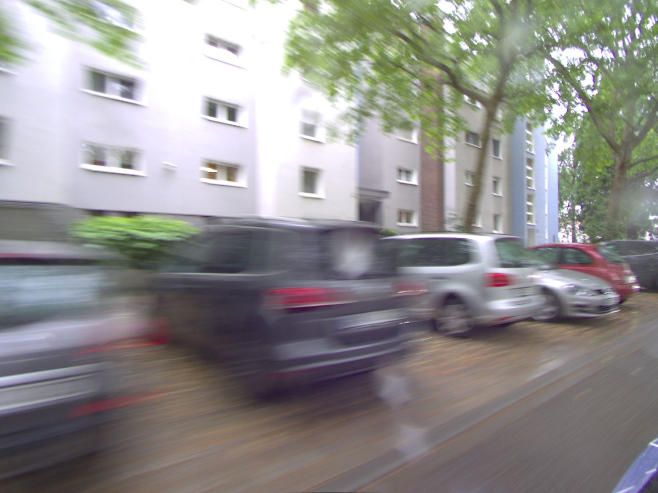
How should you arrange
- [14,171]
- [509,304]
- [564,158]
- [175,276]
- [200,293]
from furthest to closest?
[564,158]
[14,171]
[509,304]
[175,276]
[200,293]

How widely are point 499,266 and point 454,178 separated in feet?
72.6

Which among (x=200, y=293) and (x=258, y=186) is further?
(x=258, y=186)

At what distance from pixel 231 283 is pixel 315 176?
17.4m

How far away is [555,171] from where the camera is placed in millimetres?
48865

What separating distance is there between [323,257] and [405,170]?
27.5 m

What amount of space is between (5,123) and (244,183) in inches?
353

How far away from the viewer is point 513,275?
6.17 meters

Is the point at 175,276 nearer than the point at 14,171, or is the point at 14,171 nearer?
the point at 175,276

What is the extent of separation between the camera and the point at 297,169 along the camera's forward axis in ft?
63.9

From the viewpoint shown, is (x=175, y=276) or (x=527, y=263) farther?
(x=527, y=263)

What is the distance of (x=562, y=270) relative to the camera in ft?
28.5

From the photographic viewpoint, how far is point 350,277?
11.6 ft

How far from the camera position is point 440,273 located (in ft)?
21.7

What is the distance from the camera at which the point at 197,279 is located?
185 inches

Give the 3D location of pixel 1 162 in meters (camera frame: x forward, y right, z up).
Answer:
(12.46, -9.90, 2.43)

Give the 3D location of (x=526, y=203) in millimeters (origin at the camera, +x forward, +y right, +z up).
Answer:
(31100, 15133, 3147)

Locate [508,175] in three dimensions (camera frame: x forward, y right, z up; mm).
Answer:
(31221, 13804, 5273)

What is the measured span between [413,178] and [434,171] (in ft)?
4.80

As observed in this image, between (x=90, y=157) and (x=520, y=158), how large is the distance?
94.7 ft

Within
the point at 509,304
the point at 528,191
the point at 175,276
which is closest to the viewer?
the point at 175,276

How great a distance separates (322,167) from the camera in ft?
67.4

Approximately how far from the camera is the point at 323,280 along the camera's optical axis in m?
3.43
